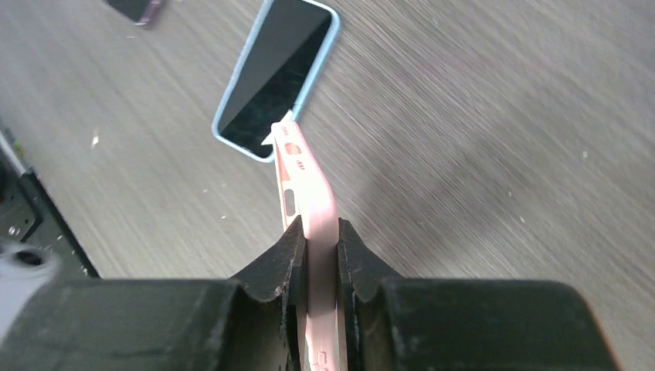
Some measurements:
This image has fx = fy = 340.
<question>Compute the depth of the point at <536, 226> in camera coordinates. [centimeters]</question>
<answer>Looks like 25 centimeters.</answer>
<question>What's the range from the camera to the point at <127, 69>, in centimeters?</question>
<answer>Somewhere near 38 centimeters.</answer>
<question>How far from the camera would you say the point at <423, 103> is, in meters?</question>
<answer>Looks like 0.28 meters.</answer>
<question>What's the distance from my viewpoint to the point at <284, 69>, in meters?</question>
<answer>Close to 0.31 meters.</answer>
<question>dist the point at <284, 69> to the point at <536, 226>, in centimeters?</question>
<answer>About 25 centimeters.</answer>
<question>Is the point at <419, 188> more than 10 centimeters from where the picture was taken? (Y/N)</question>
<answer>Y.</answer>
